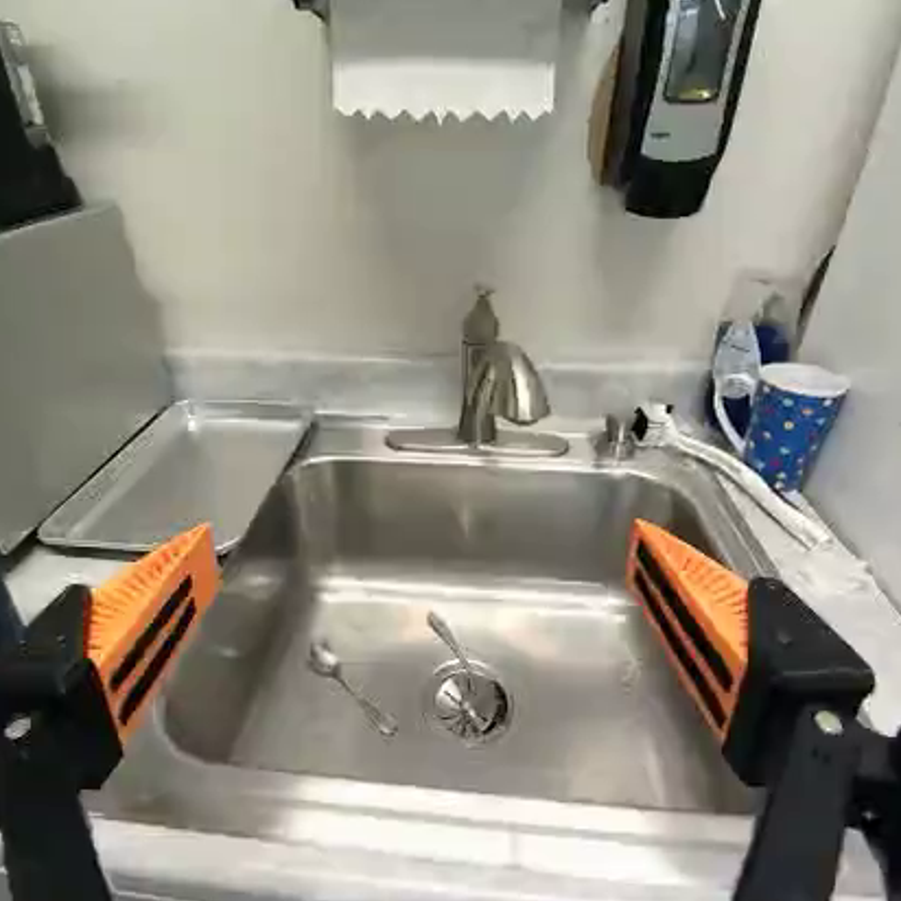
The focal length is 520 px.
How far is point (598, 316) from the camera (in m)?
0.755
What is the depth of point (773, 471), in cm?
63.6
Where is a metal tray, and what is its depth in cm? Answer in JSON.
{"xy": [206, 462], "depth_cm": 71.2}
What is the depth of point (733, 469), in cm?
64.9
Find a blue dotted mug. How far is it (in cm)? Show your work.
Position in the image: (799, 396)
Edges: (765, 478), (810, 366)
Size in the image = √((810 - 765)² + (478 - 366)²) = 121 px
Actual size ≈ 14.2 cm
Depth = focal length × actual size / size in the image = 520 × 14.2 / 121 = 61.0 cm
